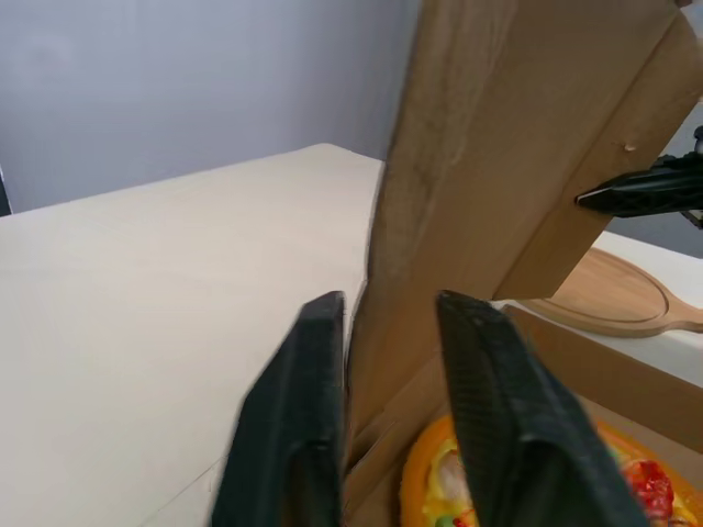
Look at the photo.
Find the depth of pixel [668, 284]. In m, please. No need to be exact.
0.49
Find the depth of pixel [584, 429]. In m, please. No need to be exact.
0.06
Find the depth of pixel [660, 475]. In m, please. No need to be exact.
0.23
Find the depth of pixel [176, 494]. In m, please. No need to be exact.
0.22
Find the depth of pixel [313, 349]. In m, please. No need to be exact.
0.07
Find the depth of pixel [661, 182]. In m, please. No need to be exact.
0.26
